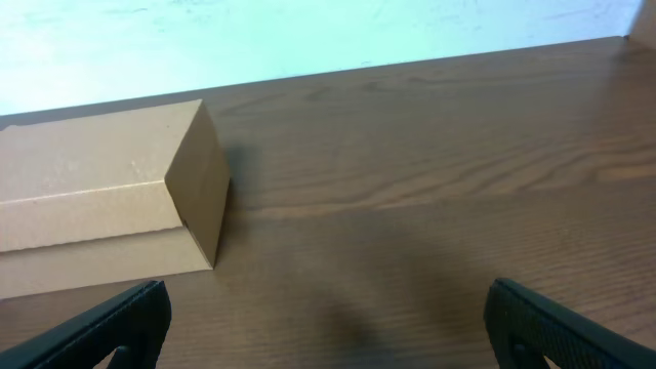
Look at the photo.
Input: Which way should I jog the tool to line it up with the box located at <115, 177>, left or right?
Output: left
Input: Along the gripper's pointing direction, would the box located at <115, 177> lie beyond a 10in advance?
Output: no
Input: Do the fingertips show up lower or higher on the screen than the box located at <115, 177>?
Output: lower
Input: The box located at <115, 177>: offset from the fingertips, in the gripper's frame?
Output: 5.8in to the left, 0.9in down, 5.5in forward
